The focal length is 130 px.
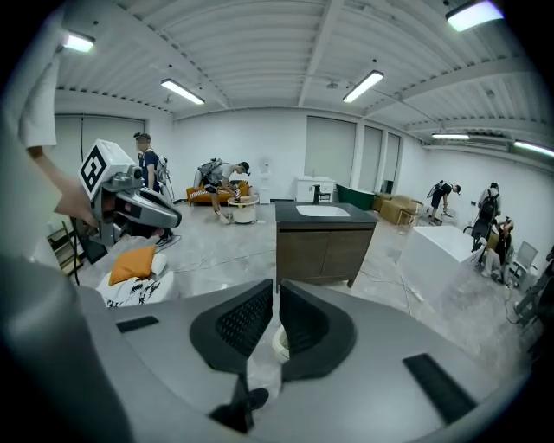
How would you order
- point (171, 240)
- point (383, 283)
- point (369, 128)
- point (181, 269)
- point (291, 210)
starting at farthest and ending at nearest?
point (369, 128), point (171, 240), point (181, 269), point (383, 283), point (291, 210)

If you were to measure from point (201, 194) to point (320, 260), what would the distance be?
11.753 feet

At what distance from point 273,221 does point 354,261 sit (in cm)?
181.9

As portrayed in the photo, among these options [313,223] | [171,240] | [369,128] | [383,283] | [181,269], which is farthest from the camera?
[369,128]

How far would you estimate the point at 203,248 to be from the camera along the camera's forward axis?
173.7cm

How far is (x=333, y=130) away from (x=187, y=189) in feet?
14.701

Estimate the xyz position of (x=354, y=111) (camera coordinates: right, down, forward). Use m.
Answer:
(2.090, -2.947, 2.638)

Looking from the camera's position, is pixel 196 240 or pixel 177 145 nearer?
pixel 196 240

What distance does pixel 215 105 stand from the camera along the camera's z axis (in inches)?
107.99

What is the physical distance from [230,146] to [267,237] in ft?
9.494

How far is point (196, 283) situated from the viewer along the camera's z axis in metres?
1.183

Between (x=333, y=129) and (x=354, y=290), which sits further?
(x=333, y=129)

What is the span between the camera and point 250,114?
2.976 meters

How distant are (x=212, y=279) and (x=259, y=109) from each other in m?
3.983

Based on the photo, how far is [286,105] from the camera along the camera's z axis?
2738mm

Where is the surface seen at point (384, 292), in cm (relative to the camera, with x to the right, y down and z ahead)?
(111.9, 75.4, 103.8)

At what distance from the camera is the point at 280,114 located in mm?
2955

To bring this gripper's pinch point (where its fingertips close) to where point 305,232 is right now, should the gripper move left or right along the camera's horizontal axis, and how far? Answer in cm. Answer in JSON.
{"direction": "right", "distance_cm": 20.0}

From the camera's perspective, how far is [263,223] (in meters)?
2.541

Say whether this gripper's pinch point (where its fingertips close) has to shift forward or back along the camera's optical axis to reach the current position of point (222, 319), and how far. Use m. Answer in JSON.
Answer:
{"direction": "back", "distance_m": 0.042}

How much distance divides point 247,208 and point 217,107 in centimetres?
310.2

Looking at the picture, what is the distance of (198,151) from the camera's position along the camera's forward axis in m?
3.363

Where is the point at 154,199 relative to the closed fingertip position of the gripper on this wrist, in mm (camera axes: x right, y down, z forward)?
(-213, -91, 79)

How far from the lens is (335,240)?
92.4 centimetres

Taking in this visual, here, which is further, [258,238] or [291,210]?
[258,238]

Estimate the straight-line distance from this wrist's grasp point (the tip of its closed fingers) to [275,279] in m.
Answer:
1.326

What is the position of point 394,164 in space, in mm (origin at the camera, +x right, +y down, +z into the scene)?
(3897, -1848, 3326)
